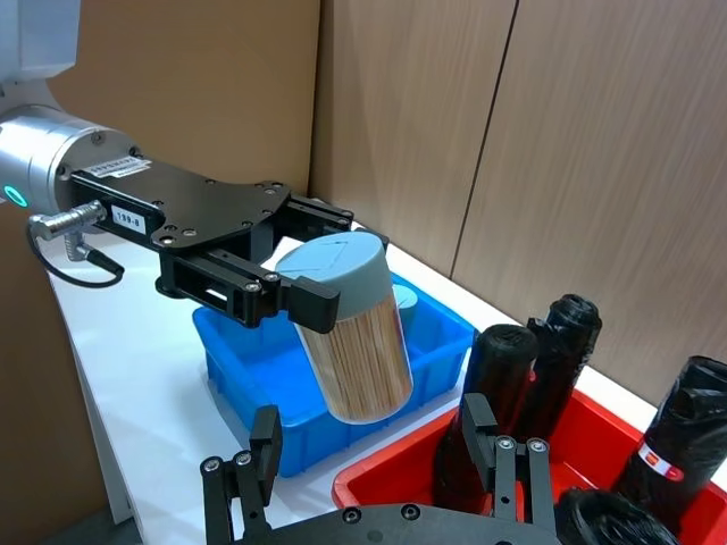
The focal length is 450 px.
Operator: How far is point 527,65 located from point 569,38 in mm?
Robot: 54
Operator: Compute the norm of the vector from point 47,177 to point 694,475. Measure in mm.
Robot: 424
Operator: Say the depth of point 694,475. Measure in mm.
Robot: 297
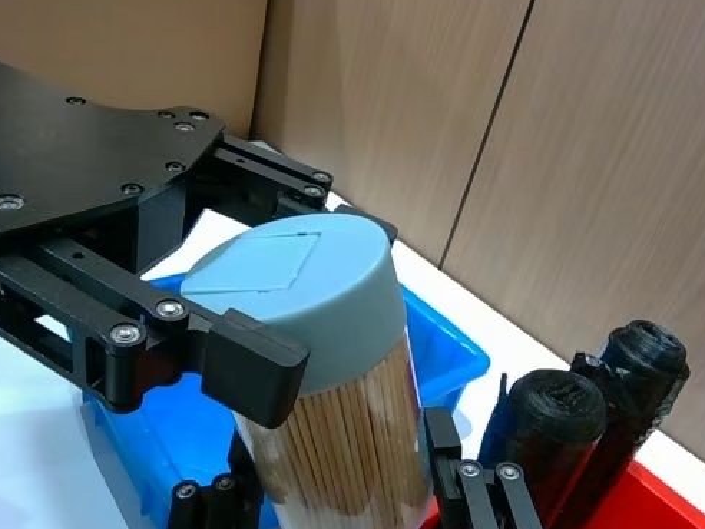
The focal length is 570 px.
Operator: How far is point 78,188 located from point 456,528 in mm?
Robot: 118
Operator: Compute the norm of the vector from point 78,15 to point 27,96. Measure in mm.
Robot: 581
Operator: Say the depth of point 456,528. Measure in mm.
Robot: 137
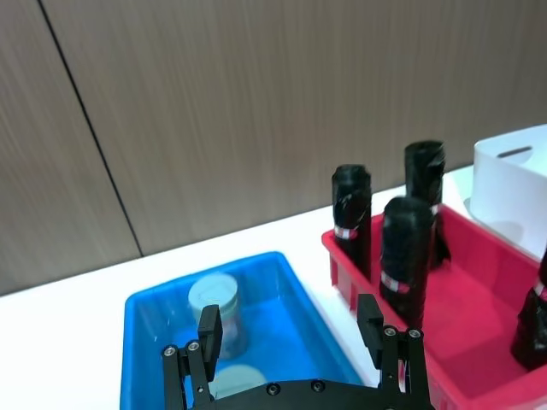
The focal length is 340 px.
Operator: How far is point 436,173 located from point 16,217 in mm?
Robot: 533
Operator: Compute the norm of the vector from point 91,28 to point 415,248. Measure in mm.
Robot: 420
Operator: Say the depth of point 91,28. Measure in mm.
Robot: 387
